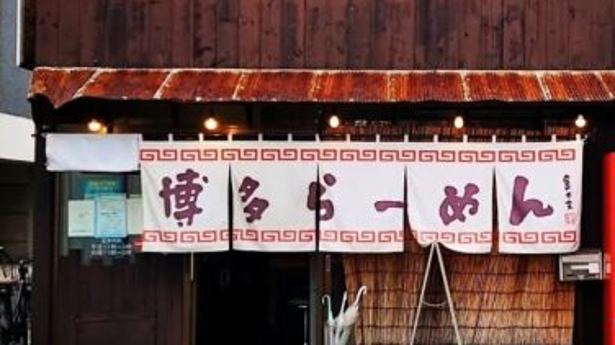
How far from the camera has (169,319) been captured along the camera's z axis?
9395 mm

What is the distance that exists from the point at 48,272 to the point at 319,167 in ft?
11.4

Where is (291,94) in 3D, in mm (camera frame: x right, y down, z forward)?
(-155, -837, 8684)

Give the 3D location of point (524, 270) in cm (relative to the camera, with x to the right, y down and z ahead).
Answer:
(244, 111, 893)

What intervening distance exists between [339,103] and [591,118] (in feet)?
9.38

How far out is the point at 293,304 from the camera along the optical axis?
10819 millimetres

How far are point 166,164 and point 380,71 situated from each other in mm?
2584

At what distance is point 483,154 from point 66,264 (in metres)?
4.82

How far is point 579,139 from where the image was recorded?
28.2 feet

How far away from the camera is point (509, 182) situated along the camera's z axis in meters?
8.61

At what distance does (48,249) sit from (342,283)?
3433 mm

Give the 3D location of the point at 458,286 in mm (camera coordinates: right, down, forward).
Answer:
(1707, 1294, 9036)

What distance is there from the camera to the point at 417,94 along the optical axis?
8.52m

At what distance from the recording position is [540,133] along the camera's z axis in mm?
8887

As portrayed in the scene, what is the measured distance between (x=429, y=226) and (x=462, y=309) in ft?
3.63

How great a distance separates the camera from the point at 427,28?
9.21 m

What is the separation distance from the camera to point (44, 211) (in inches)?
385

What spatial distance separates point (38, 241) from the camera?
984 centimetres
